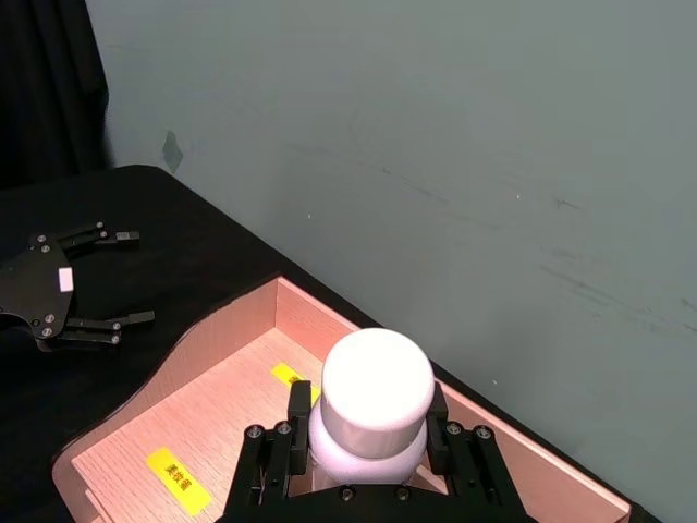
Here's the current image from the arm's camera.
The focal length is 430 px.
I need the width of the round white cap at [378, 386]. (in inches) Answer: 1.3 inches
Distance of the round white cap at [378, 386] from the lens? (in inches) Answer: 4.9 inches
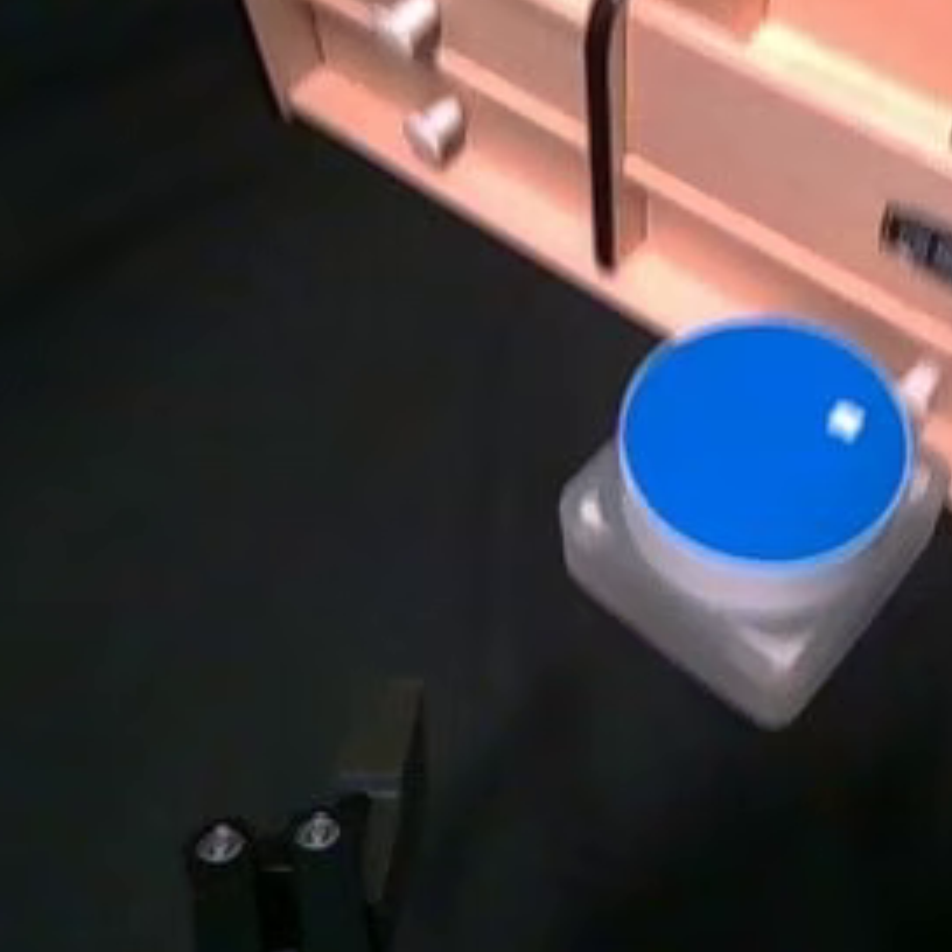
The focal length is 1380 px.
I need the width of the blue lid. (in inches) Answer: 2.1 inches
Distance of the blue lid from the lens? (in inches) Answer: 10.0 inches
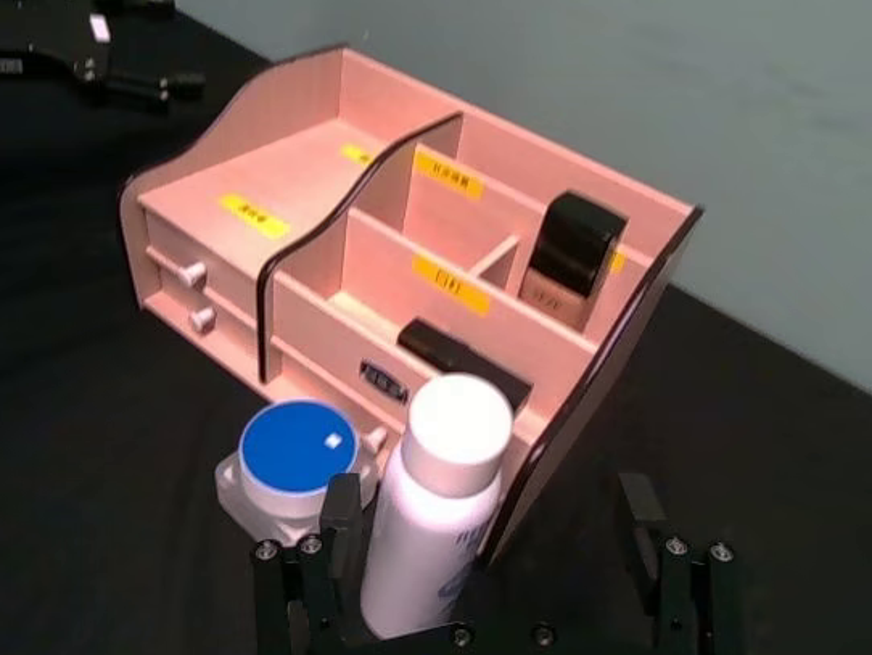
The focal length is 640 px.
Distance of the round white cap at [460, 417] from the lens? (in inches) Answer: 8.3 inches
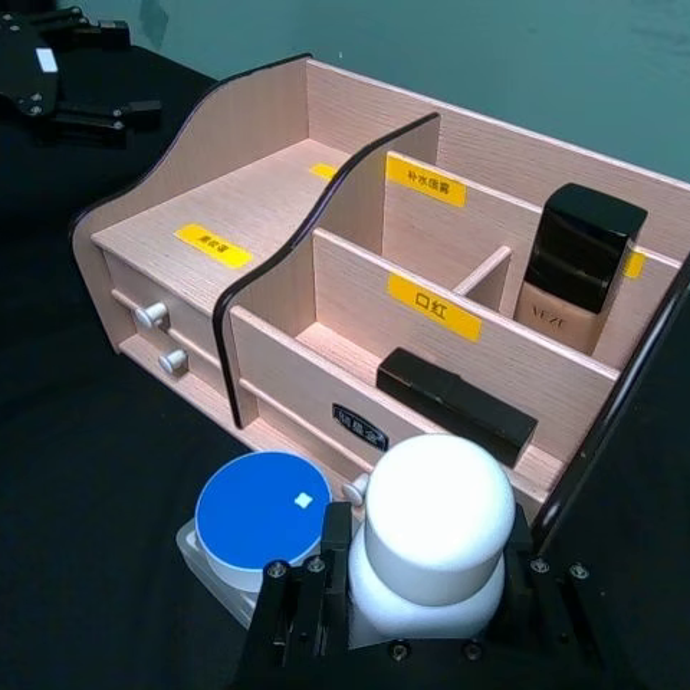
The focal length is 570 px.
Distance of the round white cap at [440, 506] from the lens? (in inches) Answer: 4.9 inches
